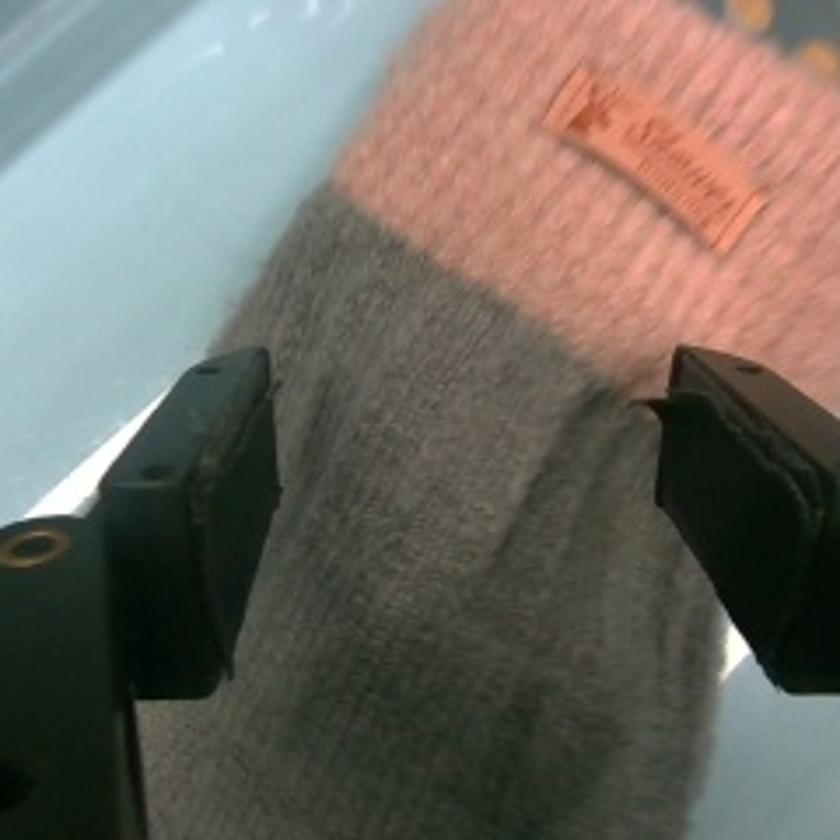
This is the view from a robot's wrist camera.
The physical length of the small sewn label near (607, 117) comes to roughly 3.9 centimeters.
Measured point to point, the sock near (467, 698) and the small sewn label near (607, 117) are 9.8 centimeters apart.
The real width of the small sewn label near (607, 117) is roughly 1.3 centimeters.
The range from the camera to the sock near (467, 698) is 11.2 centimeters.
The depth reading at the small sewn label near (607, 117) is 13.0 centimeters.
